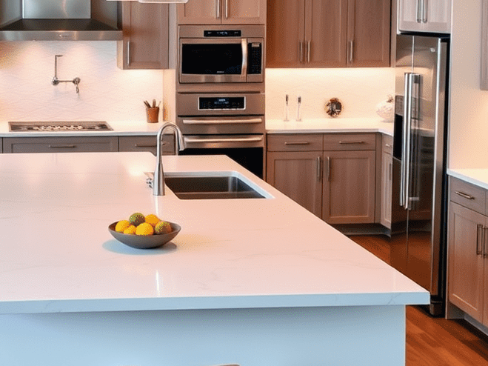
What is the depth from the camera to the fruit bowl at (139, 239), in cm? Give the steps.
Opposite edges: (108, 229), (180, 230)
Actual size across the view ≈ 25.2 cm
Size in the image = √((180 - 108)² + (230 - 229)²) = 72 px
Focal length ≈ 980 px
Distance from the camera = focal length · actual size / size in the image = 980 · 25.2 / 72 = 343.0 cm
